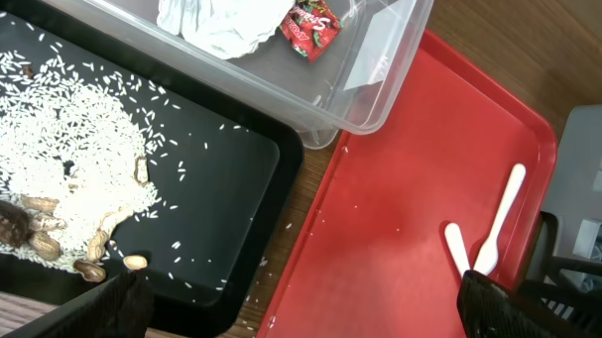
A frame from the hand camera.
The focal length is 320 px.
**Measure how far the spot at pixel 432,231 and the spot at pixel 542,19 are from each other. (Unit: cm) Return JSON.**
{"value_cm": 33.3}

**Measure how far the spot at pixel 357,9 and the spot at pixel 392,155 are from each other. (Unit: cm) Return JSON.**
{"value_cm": 15.4}

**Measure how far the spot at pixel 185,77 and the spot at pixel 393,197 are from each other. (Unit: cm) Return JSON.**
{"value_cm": 23.8}

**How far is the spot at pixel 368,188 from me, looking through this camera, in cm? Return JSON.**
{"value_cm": 34.1}

